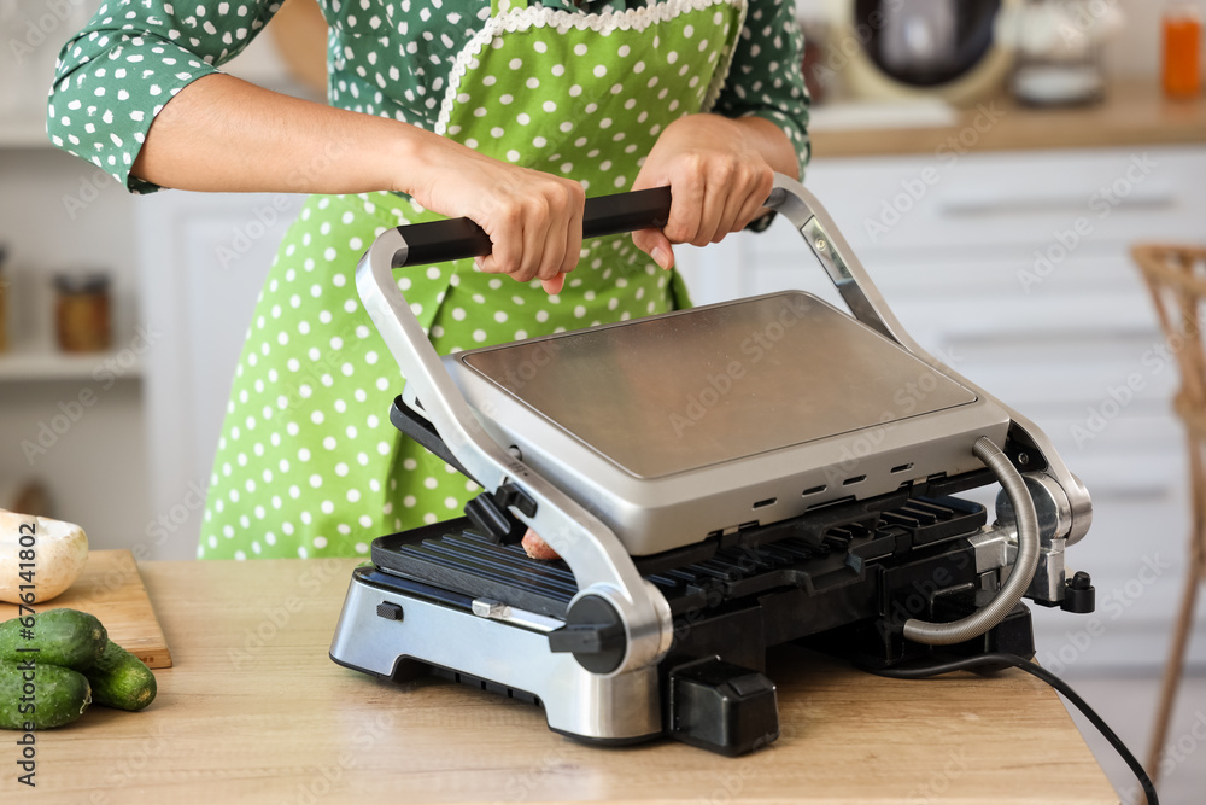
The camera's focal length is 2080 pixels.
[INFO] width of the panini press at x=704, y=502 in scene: 37.1 cm
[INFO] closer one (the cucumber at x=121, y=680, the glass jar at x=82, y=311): the cucumber
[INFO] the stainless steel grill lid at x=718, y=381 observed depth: 110.0 cm
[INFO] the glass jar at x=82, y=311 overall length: 11.0 cm
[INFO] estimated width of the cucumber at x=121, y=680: 3.6 cm
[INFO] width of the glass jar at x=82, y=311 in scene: 7.8 cm
